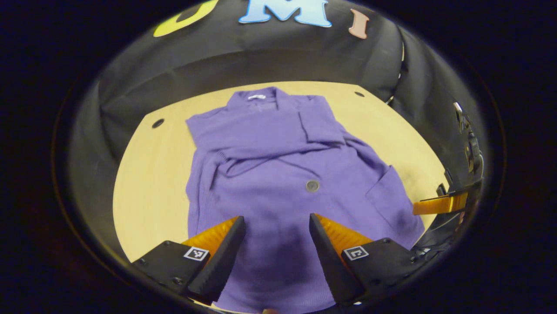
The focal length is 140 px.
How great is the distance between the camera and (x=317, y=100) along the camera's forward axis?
1.273ft

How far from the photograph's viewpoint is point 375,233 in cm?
16.3

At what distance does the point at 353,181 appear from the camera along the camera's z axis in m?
0.228

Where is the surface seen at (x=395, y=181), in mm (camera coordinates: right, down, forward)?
(233, 47, 202)

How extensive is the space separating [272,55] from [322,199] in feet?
2.045

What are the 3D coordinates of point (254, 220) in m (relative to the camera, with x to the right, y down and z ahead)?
(-0.036, 0.102, 0.188)

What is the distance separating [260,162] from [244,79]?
0.493 metres

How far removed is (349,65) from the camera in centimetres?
47.7

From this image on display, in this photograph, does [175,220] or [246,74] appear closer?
[175,220]

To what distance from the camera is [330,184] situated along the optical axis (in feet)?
0.736

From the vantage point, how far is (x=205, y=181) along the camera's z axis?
8.36 inches

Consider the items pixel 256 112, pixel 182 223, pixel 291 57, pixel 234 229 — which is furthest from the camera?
pixel 291 57

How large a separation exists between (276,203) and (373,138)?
1.077ft

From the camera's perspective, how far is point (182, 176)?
23.1 centimetres

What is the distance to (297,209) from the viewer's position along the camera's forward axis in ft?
0.657

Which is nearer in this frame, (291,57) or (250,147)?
(250,147)

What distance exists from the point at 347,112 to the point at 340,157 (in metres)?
0.248

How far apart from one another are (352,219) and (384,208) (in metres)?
0.075

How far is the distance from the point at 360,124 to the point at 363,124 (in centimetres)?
1.1

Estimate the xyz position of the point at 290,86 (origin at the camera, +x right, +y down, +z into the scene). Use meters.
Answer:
(0.048, -0.355, 0.514)

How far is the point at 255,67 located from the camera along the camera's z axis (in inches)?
18.31

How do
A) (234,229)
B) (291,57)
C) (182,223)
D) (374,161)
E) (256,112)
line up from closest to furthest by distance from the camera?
(234,229) < (182,223) < (374,161) < (256,112) < (291,57)

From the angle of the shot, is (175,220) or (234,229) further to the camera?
(175,220)
